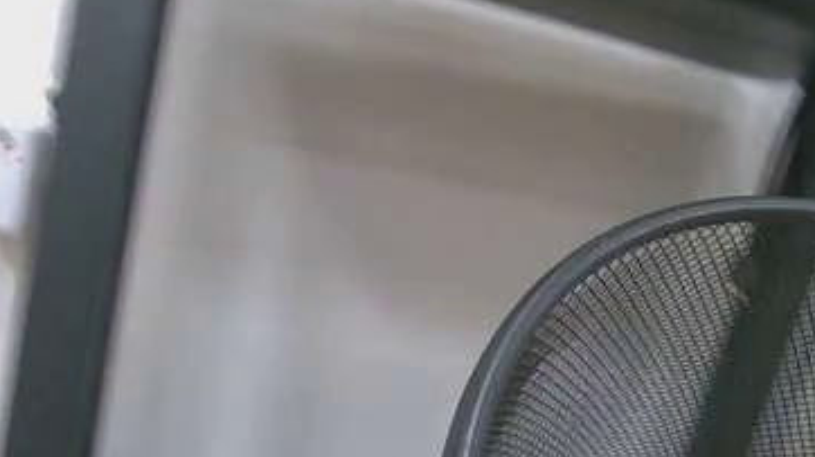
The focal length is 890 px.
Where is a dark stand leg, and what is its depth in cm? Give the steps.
Pixel: (104, 100)
Endpoints: (27, 301), (113, 316)
Size in the image = √((113 - 27)² + (316 - 301)²) = 87 px
Real size ≈ 4.2 cm
Depth = focal length · real size / size in the image = 890 · 4.2 / 87 = 43.0 cm
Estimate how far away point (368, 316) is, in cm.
77.8
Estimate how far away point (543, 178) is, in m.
0.764
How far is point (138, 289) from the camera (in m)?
0.735
